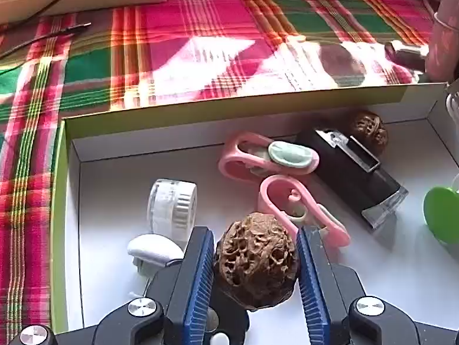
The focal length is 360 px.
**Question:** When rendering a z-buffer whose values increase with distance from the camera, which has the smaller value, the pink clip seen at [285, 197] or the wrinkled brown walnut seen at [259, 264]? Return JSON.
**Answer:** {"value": "the wrinkled brown walnut"}

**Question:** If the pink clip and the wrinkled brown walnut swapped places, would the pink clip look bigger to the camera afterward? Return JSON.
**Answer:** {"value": "yes"}

